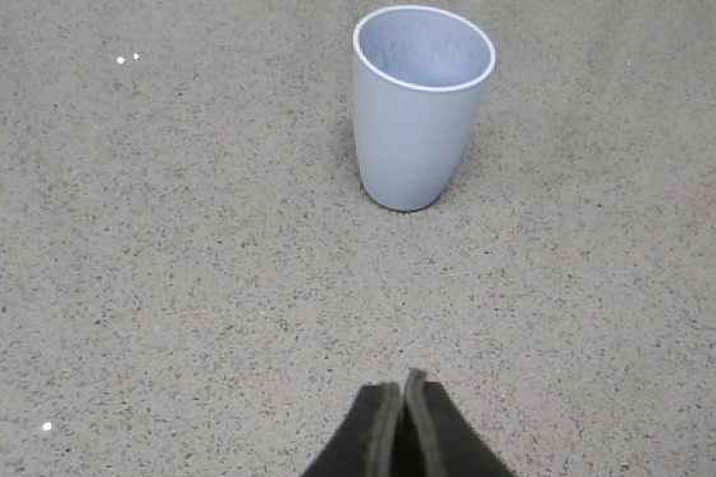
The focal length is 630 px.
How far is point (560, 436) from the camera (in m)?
0.33
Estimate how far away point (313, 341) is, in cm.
34.4
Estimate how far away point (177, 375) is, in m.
0.32
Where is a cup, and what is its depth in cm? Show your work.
Pixel: (422, 60)
Edges: (354, 108), (477, 108)
Size in pixels = 477 - 354 = 123 px
True size ≈ 7.0 cm
Distance from the camera = focal length · true size / size in pixels = 630 · 7.0 / 123 = 35.9 cm
